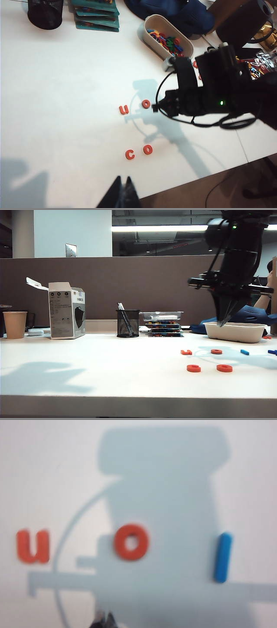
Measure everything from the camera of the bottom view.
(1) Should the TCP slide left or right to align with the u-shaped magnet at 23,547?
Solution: Left.
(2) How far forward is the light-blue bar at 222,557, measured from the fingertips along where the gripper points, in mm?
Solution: Around 59mm.
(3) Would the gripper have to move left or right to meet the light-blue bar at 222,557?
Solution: Right.
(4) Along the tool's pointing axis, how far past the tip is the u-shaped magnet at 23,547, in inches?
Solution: Around 2.8in.
